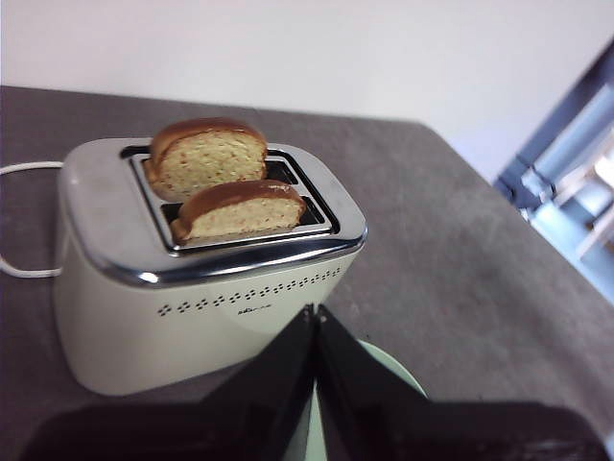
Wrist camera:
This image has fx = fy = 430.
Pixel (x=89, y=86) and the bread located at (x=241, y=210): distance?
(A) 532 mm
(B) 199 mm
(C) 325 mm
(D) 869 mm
(A)
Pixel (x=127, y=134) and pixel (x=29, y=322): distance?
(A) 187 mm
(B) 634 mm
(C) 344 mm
(C)
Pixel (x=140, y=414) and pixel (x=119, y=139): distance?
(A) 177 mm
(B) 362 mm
(B)
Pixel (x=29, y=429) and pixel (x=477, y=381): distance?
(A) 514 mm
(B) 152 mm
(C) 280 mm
(A)
